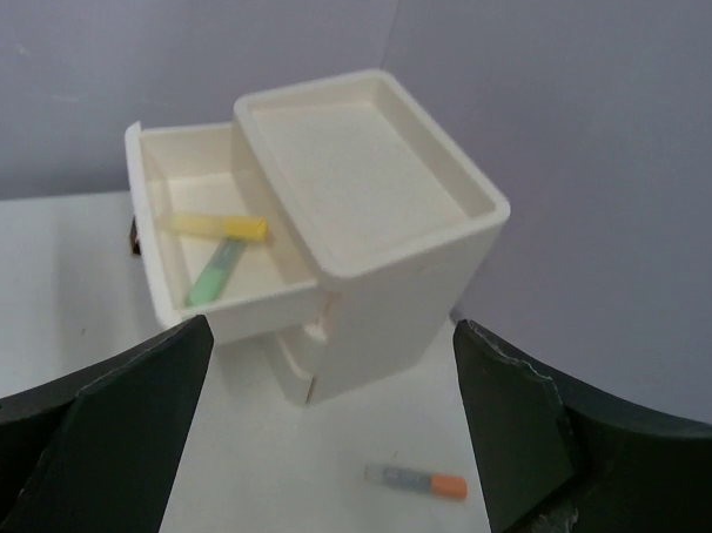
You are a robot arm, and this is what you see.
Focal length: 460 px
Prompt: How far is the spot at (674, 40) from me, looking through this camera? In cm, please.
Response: It's 37.3 centimetres away.

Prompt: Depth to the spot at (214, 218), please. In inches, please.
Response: Estimated at 19.0 inches.

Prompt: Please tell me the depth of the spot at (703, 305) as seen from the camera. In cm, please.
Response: 38.1 centimetres or so.

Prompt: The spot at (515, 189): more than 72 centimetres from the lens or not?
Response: no

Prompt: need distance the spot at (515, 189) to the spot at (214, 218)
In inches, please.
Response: Around 13.8 inches.

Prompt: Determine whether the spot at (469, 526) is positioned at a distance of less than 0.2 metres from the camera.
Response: no

